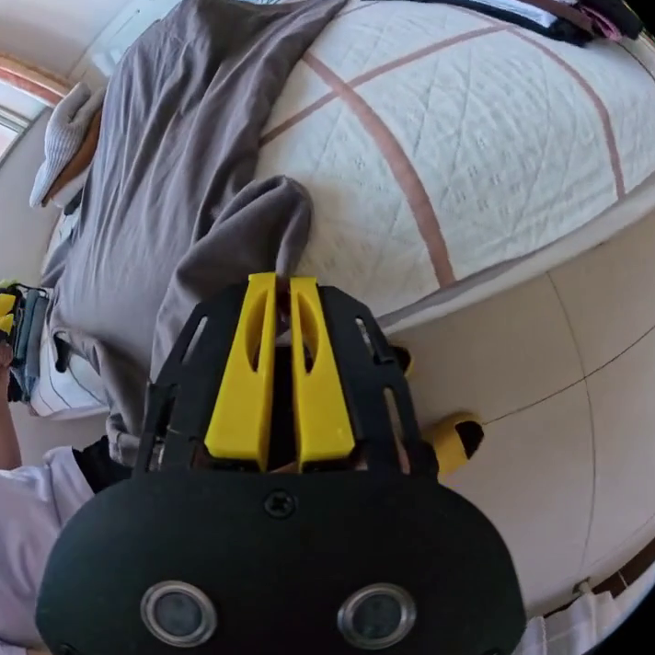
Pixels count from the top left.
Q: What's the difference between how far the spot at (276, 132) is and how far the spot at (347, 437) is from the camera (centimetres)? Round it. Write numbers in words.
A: Ten centimetres
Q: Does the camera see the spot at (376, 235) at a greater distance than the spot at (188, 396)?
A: Yes
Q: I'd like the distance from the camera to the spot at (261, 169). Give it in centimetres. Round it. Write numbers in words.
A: Seventeen centimetres
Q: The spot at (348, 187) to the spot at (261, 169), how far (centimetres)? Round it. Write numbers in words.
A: Seven centimetres
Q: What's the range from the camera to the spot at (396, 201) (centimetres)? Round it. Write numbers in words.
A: Fifteen centimetres
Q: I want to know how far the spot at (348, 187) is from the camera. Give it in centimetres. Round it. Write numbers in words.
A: Fifteen centimetres
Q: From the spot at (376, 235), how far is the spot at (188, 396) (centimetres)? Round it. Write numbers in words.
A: Fourteen centimetres
